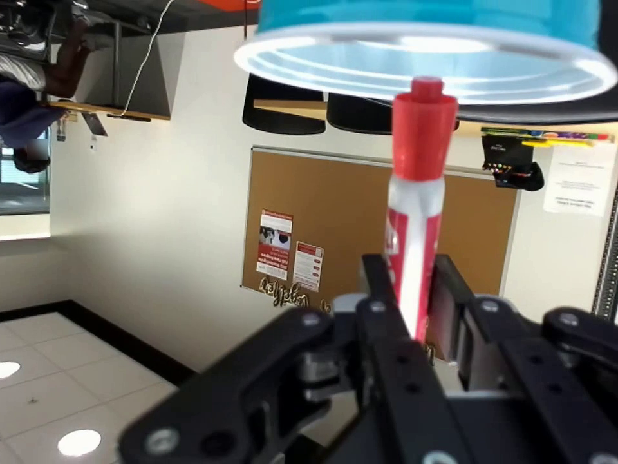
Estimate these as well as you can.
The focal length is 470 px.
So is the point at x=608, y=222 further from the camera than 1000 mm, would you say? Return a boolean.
True
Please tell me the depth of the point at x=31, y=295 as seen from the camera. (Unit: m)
4.885 m
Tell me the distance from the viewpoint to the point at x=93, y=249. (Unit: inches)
187.7 in
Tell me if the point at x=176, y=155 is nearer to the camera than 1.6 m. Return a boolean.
False
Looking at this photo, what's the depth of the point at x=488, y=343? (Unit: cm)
10.5 cm
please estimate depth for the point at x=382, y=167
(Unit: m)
2.636 m
